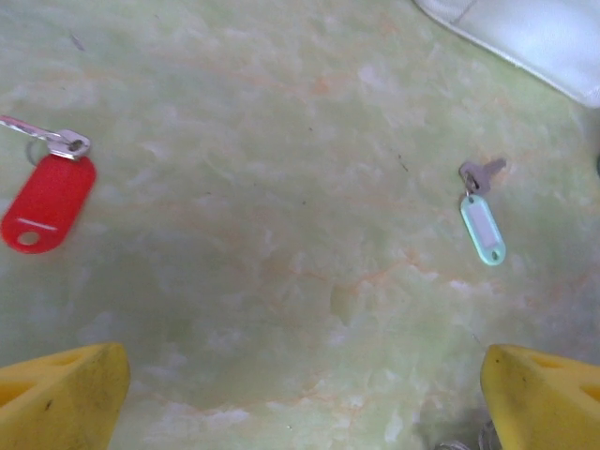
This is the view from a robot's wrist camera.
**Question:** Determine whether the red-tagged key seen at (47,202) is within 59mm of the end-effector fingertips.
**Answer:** No.

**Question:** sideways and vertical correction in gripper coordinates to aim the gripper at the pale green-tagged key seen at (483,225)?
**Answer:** 117mm right, 46mm down.

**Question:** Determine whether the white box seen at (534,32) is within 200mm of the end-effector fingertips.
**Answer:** No.

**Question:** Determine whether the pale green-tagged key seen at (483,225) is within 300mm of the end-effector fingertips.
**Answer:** Yes.

